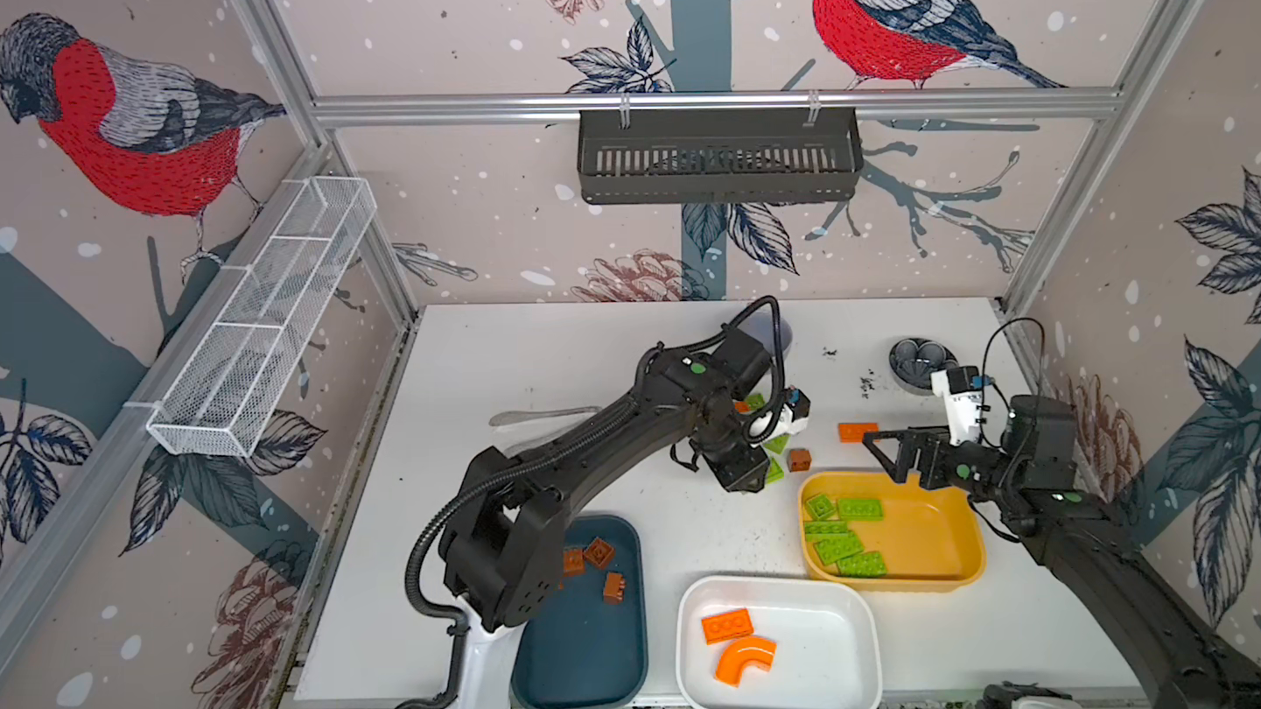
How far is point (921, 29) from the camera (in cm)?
91.7
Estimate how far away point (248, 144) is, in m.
0.861
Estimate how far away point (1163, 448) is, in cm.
88.5
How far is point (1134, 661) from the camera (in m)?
0.486
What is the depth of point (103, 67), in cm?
64.9
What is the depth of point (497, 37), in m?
0.914
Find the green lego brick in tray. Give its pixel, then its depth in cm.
(834, 547), 90.8 cm
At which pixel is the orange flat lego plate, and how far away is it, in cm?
(734, 622), 84.9 cm
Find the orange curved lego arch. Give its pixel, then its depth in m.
(757, 650), 0.827 m
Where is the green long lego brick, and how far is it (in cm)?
(872, 562), 89.8 cm
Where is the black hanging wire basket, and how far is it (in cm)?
(648, 157), 110.4 cm
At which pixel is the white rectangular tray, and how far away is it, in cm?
(757, 647), 82.7 cm
